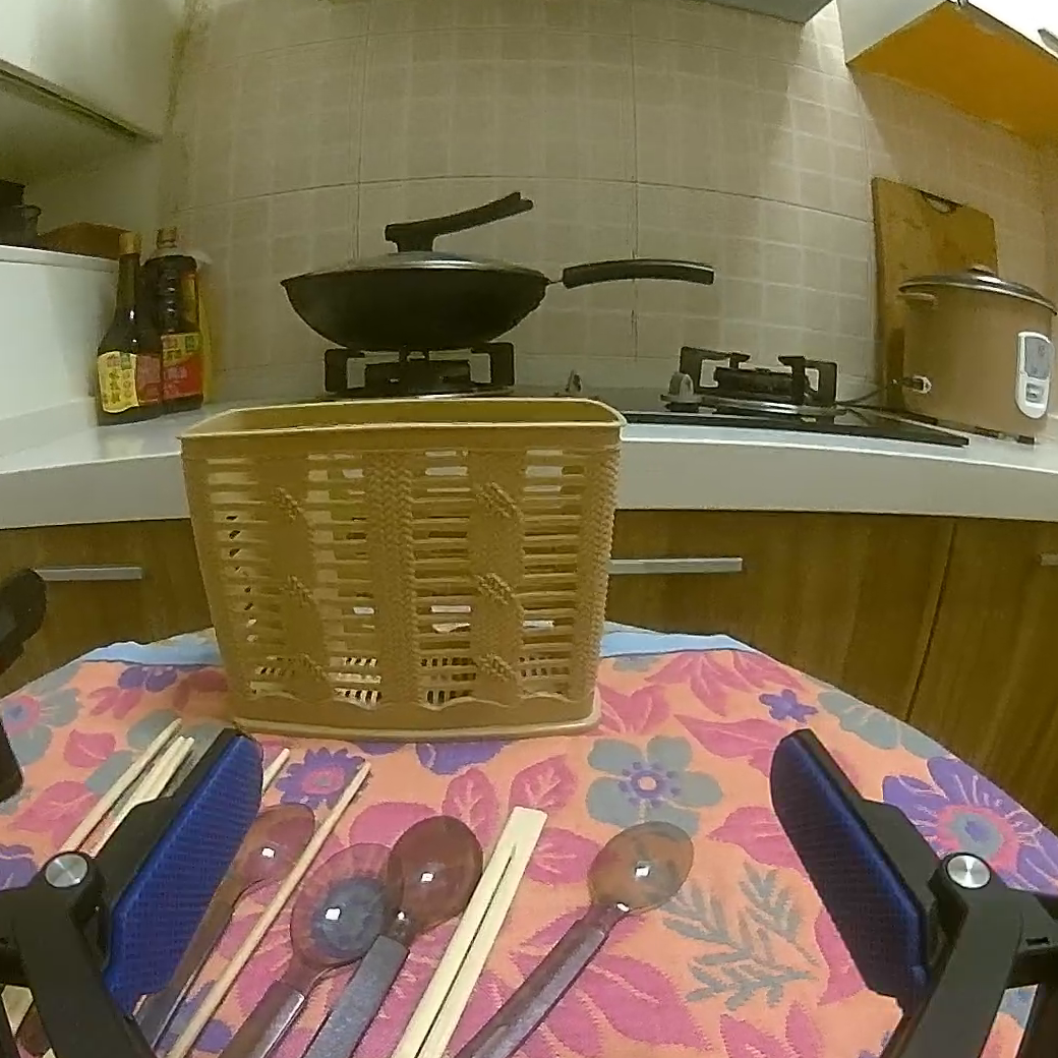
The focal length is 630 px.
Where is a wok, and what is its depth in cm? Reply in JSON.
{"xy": [414, 295], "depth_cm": 57.8}
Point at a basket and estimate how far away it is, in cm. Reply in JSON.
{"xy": [403, 562], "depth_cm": 25.1}
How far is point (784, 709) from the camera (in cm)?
30.3
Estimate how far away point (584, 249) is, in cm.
91.0
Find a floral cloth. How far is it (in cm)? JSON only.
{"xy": [719, 1035], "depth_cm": 14.1}
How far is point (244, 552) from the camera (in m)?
0.248
